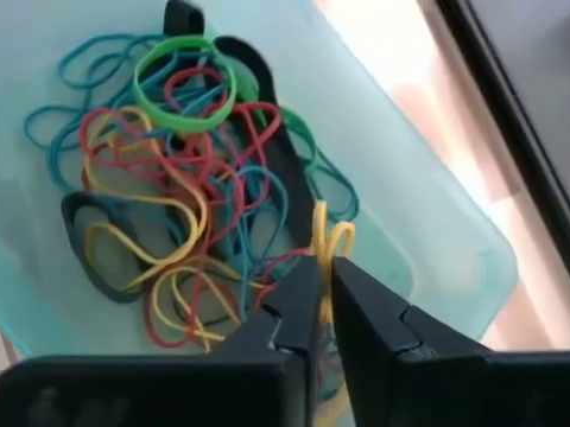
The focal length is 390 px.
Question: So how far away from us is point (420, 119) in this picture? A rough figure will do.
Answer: 292 millimeters

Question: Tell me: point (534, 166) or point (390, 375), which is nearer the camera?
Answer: point (390, 375)

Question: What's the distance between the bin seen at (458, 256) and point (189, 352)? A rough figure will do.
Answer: 190 millimeters

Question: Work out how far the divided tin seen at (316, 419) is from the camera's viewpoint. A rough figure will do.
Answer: I don't see a divided tin.

